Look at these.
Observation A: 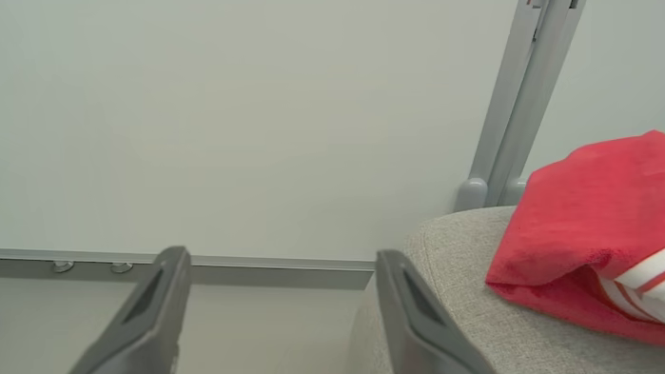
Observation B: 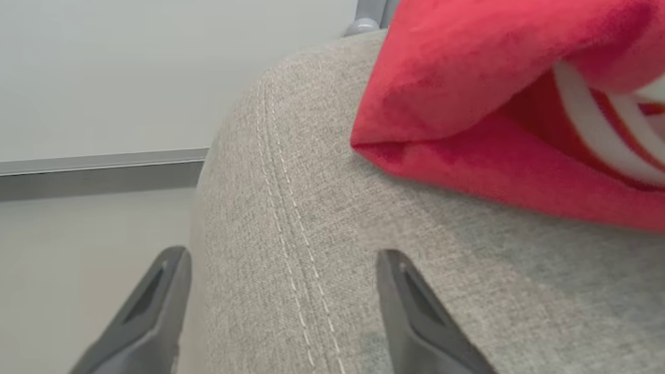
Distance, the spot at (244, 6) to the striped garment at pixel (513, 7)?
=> 42.3 cm
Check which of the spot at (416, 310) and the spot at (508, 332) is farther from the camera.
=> the spot at (508, 332)
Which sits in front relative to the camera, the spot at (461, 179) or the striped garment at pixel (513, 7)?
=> the striped garment at pixel (513, 7)
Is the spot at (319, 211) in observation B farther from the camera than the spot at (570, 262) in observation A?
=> no
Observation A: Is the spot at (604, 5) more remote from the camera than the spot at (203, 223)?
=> no
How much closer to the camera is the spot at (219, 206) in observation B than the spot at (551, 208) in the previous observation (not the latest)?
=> 10.0 cm
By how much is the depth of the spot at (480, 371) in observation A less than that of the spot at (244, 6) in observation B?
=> 40.6 cm
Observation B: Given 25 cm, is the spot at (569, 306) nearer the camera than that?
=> yes
